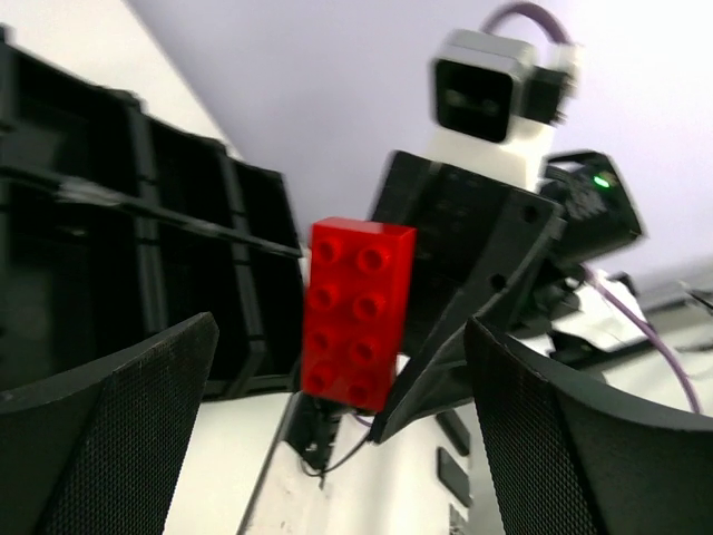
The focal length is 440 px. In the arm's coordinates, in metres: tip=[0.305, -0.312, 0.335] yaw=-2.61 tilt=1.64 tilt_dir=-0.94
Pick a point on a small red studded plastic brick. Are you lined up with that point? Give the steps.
Small red studded plastic brick: pixel (362, 259)
Spot straight below the gripper: (337, 322)
Error right in the image ≈ -0.011 m (measured parallel to the ground, though from here the point appears right of the landing spot)
Error up in the image ≈ 0.010 m
Image right, in the arm's axes = (cos(yaw), sin(yaw)) = (cos(-2.61), sin(-2.61)) = (-0.862, -0.507)
Image up, in the arm's axes = (-sin(yaw), cos(yaw)) = (0.507, -0.862)
Move = error right × image right + error up × image up = -0.011 × (-0.862, -0.507) + 0.010 × (0.507, -0.862) = (0.015, -0.003) m
New position = tip + move = (0.305, -0.312) + (0.015, -0.003) = (0.320, -0.315) m
Distance to move = √(0.015² + (-0.003)²) = 0.015 m
Lined up (within 0.02 m)? 0.015 < 0.02, so yes
